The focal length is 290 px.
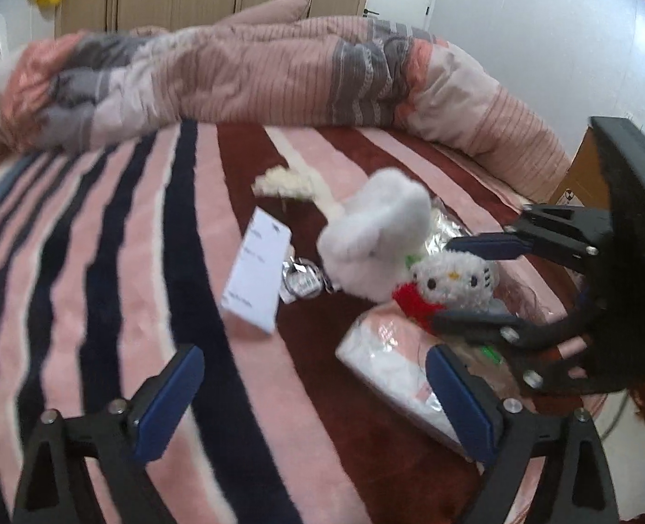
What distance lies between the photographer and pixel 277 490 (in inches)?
4.24

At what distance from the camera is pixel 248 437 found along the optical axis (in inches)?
4.92

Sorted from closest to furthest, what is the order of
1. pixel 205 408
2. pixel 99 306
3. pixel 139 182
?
pixel 205 408 → pixel 99 306 → pixel 139 182

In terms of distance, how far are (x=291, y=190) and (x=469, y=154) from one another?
35.0cm

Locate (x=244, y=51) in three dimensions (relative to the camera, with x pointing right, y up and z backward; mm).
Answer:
(-136, 376, -389)

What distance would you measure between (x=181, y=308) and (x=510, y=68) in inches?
103.37

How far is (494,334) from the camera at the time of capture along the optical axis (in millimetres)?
126

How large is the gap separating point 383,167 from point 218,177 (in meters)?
0.20

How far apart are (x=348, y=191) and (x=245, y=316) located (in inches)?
7.23

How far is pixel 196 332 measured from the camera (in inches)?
6.33

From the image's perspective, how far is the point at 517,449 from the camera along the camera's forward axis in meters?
0.05

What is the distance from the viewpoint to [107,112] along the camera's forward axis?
314 mm

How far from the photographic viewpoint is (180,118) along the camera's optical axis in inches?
17.05

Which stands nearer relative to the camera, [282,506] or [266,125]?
[282,506]

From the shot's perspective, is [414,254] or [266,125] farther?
[266,125]

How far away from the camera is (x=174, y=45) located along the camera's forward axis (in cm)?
37.9

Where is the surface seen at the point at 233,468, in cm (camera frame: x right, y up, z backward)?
(-4.5, -10.6, -11.2)
